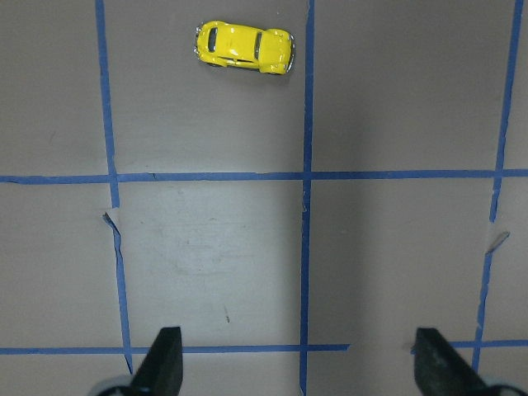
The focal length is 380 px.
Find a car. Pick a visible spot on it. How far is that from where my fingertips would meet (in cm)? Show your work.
Where the fingertips would meet: at (295, 336), depth ≈ 16.0 cm
Car: at (224, 44), depth ≈ 42.2 cm
Ahead = object depth - fingertip depth = 42.2 - 16.0 = 26.2 cm
Right of the fingertips ≈ -5.9 cm
Down from the fingertips ≈ -22.7 cm
Distance = √(ahead² + right² + down²) = √(26.2² + (-5.9)² + (-22.7)²) = 35.2 cm
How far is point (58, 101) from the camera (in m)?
0.448
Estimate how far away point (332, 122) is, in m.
0.459
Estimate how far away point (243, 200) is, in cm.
47.6
